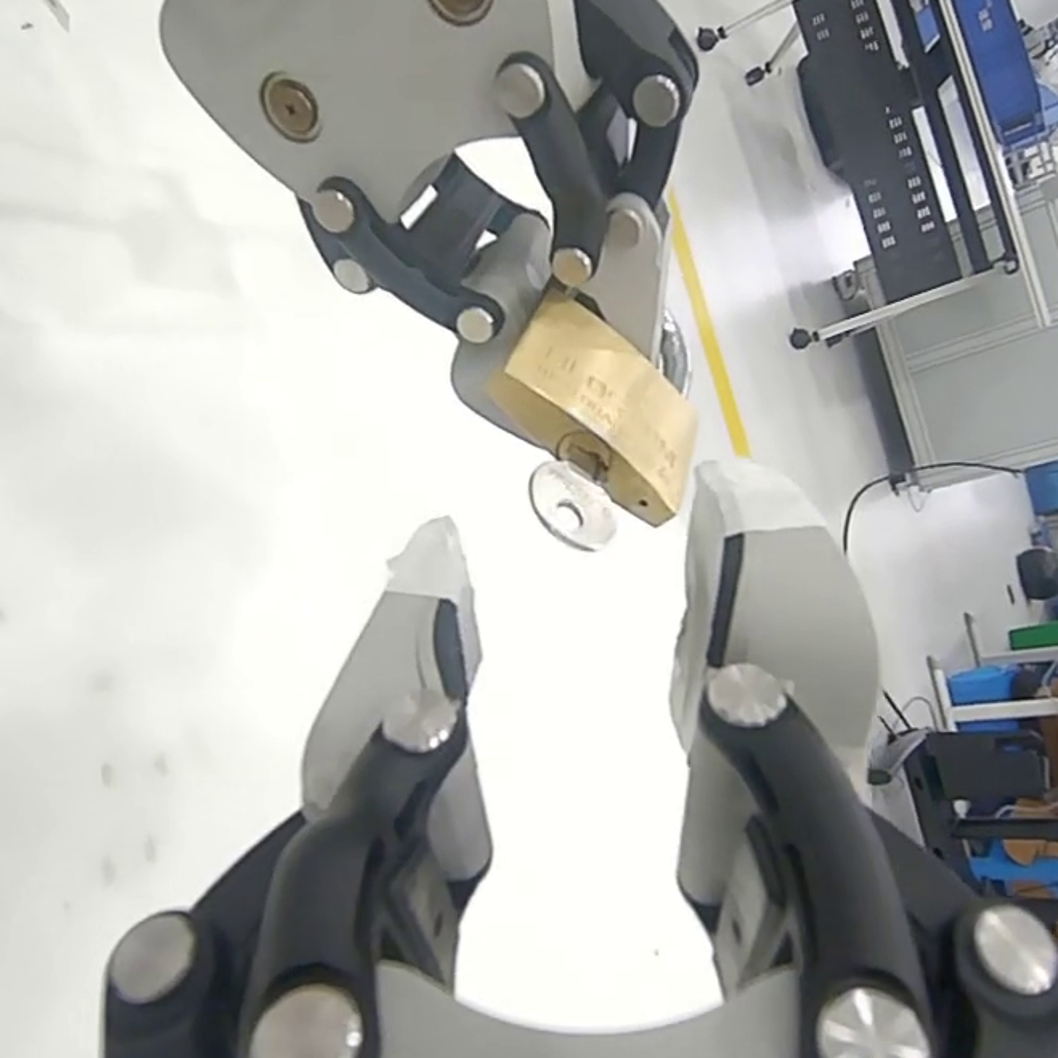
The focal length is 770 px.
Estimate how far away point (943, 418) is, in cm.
310.3
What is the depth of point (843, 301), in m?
3.278
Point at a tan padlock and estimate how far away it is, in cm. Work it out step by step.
Pixel: (573, 382)
Edge pixels: (568, 461), (645, 357)
Size in pixels = √((645 - 568)² + (461 - 357)²) = 129 px
Physical size ≈ 2.6 cm
Depth = focal length · physical size / size in pixels = 770 · 2.6 / 129 = 15.5 cm
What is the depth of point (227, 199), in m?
0.318
